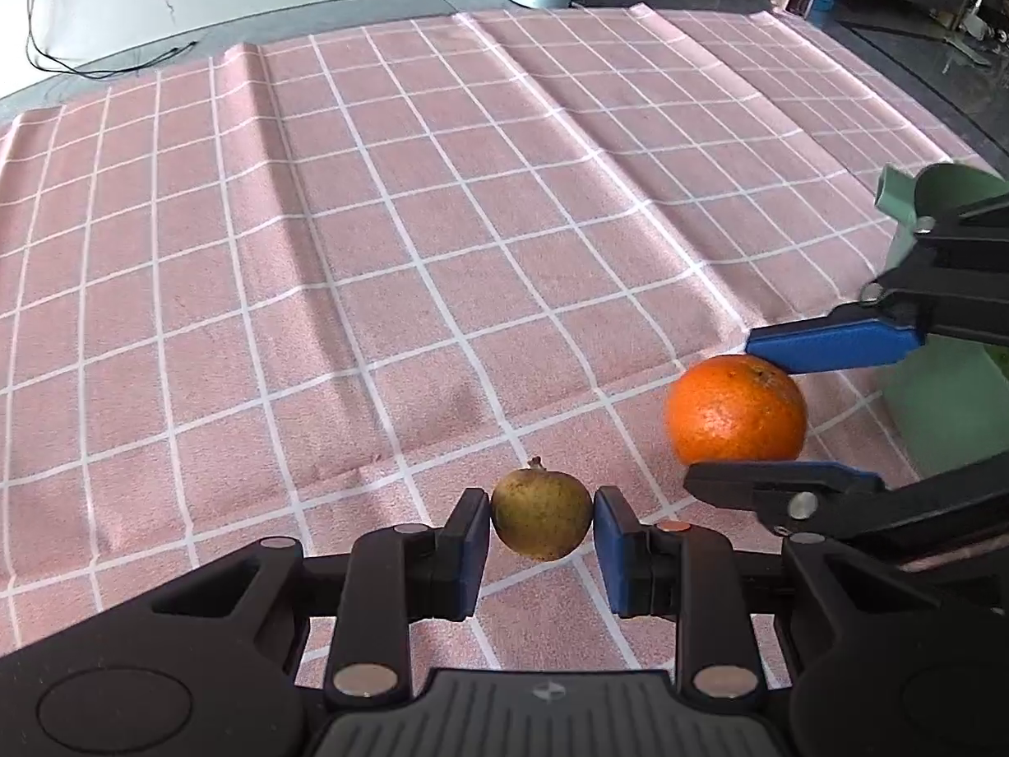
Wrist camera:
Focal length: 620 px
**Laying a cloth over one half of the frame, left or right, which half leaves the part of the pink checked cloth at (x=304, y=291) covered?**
left

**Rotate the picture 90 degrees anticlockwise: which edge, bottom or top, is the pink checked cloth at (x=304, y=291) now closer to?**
bottom

